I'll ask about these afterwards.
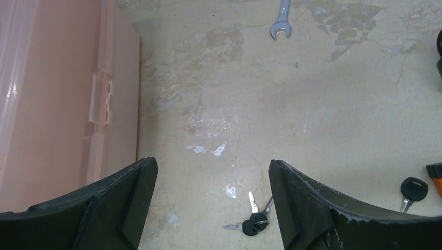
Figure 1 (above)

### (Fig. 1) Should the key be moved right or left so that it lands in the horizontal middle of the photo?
left

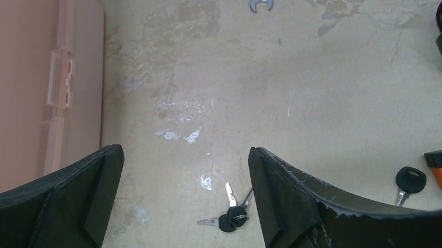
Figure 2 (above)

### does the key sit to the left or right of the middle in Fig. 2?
right

